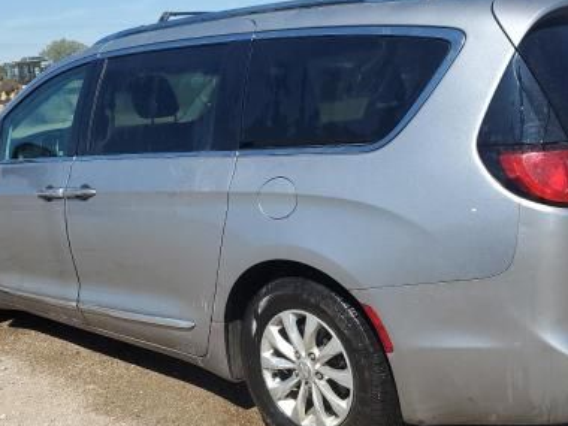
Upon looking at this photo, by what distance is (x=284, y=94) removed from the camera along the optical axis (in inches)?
130

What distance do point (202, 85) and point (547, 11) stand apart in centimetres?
163

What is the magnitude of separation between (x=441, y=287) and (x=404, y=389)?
45 centimetres

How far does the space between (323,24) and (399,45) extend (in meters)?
0.42

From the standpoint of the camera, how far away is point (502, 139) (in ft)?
8.53

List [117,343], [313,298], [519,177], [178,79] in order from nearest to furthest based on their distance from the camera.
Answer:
1. [519,177]
2. [313,298]
3. [178,79]
4. [117,343]

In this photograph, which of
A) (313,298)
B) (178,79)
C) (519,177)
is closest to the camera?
(519,177)

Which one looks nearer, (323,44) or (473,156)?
(473,156)

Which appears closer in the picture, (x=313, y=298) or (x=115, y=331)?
(x=313, y=298)

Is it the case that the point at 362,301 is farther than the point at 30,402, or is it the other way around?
the point at 30,402

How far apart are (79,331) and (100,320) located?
1.18 meters

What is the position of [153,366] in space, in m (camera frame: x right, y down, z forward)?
(-0.75, 0.88, 4.53)

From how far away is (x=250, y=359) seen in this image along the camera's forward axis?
343 cm

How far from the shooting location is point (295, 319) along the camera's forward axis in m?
3.19

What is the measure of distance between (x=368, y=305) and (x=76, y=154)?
207 cm

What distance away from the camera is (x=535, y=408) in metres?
2.66

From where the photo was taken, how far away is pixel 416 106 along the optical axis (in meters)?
2.81

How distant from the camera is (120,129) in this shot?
405 centimetres

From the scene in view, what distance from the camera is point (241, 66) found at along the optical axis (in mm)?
3492

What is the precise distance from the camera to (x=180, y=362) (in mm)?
4560

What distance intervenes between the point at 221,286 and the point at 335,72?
103 centimetres

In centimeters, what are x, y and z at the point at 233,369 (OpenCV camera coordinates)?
(-22, 71, 356)

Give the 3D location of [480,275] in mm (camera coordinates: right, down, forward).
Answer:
(661, 211, 2615)
